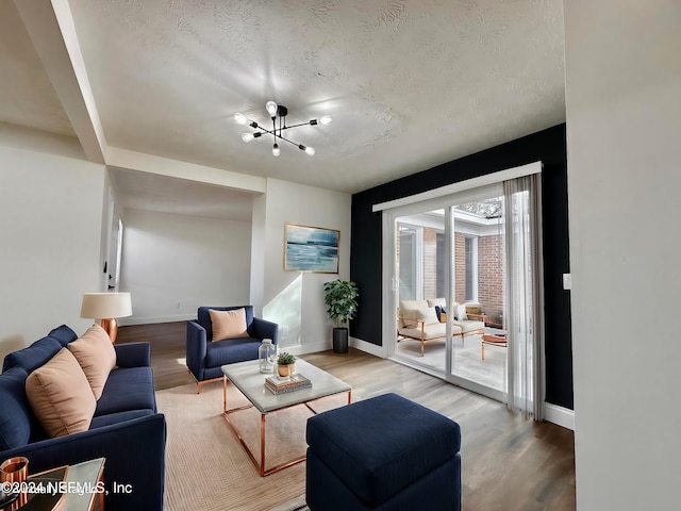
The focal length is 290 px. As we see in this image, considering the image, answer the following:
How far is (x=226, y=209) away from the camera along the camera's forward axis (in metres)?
6.66

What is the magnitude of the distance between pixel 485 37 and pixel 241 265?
7.61 meters

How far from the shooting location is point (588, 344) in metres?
1.02

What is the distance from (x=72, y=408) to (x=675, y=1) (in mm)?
2852

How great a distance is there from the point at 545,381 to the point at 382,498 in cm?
220

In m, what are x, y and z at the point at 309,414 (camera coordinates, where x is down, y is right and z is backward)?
(1.47, -0.29, -2.72)

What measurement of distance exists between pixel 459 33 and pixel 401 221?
116 inches

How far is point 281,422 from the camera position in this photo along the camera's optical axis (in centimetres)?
258

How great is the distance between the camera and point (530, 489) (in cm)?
182

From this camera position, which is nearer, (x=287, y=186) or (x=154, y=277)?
(x=287, y=186)

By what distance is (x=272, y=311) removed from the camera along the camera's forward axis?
4426mm

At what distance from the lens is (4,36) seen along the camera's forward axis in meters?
1.78

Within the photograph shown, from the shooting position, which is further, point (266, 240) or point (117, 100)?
point (266, 240)

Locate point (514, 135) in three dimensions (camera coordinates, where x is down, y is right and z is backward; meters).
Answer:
(-1.20, 1.74, -2.95)

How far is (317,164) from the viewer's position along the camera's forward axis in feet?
12.6

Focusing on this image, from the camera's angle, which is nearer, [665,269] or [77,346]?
[665,269]

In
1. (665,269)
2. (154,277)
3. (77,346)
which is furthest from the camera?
(154,277)

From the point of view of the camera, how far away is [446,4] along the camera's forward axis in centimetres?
152

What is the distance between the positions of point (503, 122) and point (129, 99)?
3.23m

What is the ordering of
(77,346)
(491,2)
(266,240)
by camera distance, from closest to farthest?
1. (491,2)
2. (77,346)
3. (266,240)

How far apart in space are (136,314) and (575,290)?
8.04 metres

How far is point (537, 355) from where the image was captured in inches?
106

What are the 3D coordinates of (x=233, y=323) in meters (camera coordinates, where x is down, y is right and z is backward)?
(0.83, -1.31, -3.62)
